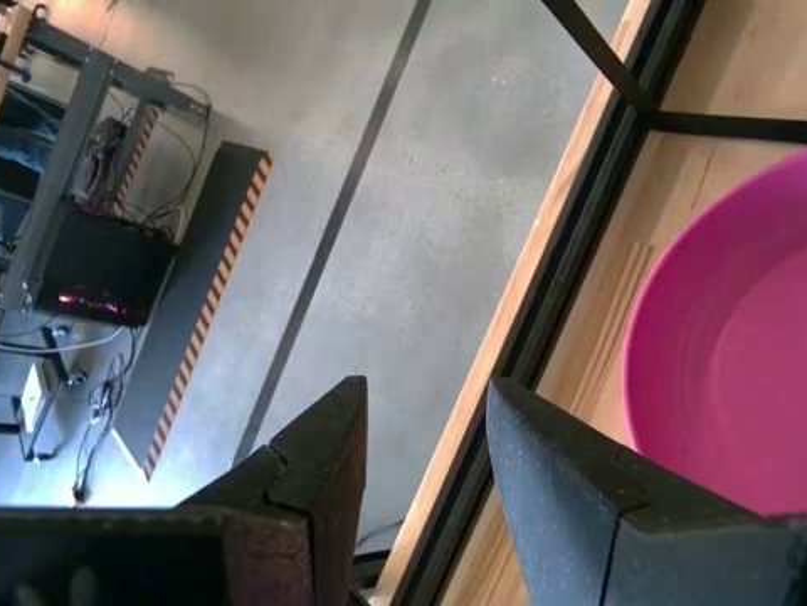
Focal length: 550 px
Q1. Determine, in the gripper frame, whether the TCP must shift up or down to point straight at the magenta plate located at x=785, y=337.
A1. down

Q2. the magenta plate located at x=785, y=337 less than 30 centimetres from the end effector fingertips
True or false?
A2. true

